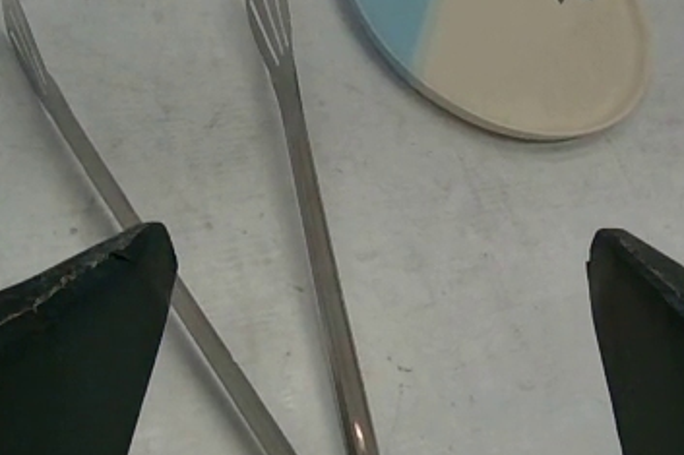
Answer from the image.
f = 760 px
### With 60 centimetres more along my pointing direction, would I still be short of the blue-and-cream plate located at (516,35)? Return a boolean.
false

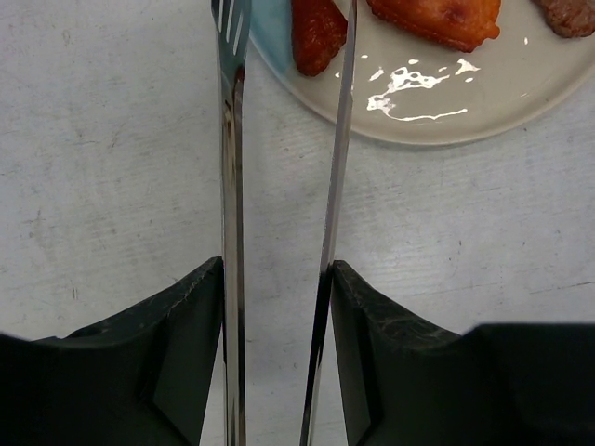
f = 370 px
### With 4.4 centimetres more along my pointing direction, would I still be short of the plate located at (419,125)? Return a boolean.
true

